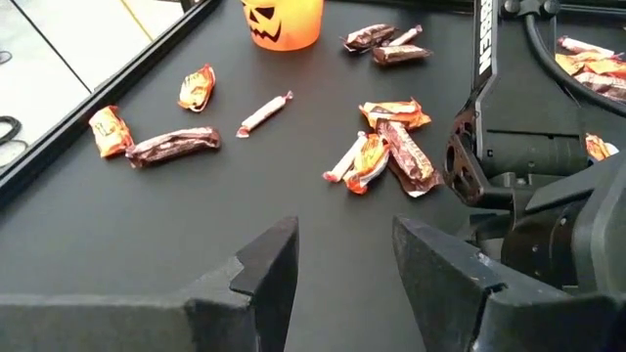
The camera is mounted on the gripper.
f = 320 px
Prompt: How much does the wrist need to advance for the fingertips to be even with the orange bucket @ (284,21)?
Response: around 405 mm

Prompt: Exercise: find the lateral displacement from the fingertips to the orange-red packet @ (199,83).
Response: 162 mm to the left

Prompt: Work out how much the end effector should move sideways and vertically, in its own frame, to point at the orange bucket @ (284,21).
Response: 56 mm to the left and 114 mm up

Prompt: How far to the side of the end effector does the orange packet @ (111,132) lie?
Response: 244 mm to the left

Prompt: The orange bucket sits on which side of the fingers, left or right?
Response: left

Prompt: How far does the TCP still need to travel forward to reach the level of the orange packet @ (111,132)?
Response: around 258 mm

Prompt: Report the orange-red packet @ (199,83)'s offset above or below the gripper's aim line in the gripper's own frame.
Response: 32 mm up

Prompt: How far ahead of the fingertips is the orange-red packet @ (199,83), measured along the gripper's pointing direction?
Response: around 330 mm

